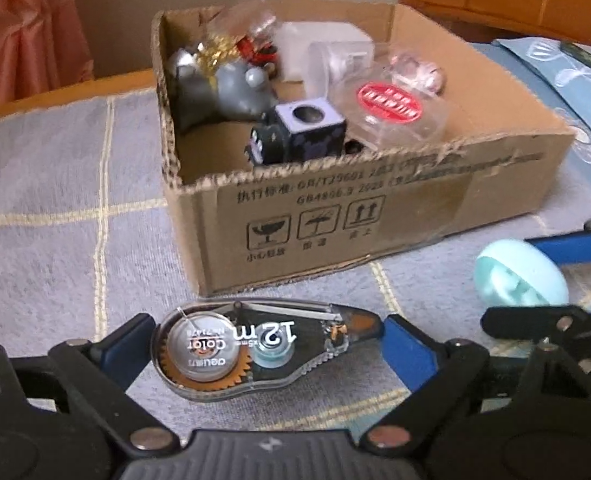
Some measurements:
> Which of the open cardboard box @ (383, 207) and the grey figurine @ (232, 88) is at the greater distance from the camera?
The grey figurine.
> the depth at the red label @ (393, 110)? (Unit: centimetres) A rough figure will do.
About 24 cm.
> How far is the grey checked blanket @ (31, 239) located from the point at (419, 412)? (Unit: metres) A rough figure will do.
About 0.24 m.
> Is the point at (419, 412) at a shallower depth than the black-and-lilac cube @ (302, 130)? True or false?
True.
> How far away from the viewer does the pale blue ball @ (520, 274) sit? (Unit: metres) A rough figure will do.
About 0.18 m.
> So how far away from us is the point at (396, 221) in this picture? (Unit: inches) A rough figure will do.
About 8 in.
